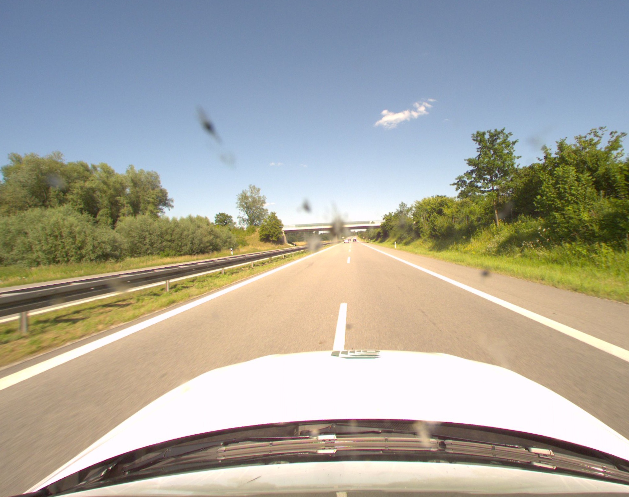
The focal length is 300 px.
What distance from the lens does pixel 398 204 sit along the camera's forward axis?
220ft

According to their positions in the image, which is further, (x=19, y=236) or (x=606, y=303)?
(x=19, y=236)

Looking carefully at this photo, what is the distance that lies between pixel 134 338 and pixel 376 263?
14.0 meters

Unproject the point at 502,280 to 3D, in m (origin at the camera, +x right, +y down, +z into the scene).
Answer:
(6.37, 1.08, 9.42)

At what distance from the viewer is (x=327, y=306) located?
6.80 m

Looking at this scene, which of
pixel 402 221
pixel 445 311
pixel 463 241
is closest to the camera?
pixel 445 311

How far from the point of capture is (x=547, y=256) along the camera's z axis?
13862 millimetres

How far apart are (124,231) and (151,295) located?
5356cm

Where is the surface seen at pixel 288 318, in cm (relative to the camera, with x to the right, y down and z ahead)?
(-45, 132, 591)

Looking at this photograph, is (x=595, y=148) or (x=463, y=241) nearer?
(x=595, y=148)

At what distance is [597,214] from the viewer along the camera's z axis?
1187 centimetres

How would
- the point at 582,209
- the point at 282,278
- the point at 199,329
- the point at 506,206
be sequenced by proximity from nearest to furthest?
1. the point at 199,329
2. the point at 282,278
3. the point at 582,209
4. the point at 506,206

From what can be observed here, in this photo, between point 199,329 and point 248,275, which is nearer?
point 199,329

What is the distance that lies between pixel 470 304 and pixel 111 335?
6.84 meters

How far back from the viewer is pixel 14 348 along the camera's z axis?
16.4 feet

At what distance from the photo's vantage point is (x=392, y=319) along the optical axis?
5495 mm

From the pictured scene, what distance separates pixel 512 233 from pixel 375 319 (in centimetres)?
1855

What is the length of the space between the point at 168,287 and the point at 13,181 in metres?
79.0

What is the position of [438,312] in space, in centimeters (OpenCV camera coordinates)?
(253, 128, 581)

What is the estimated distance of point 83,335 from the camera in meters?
5.57

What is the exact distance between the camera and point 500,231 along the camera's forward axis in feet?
72.7

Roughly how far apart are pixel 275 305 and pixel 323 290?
7.36 ft

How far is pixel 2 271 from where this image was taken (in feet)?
149
